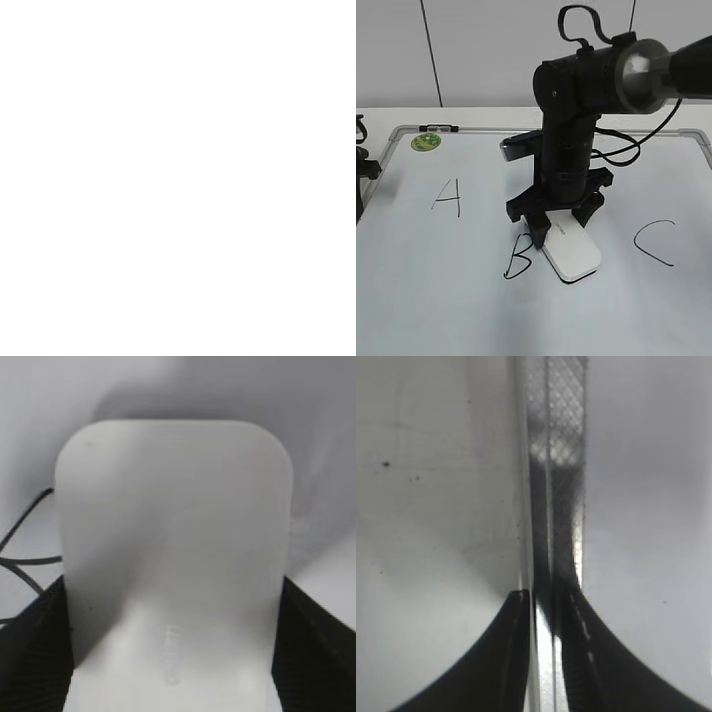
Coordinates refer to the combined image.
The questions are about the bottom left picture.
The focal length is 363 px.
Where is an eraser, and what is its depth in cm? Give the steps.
Position in the image: (174, 550)
Opposite edges: (64, 565), (285, 565)
Size in pixels = 285 - 64 = 221 px
Real size ≈ 6.2 cm
Depth = focal length × real size / size in pixels = 363 × 6.2 / 221 = 10.2 cm
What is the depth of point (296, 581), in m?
0.144
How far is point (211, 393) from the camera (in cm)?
12.2
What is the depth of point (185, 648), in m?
0.107
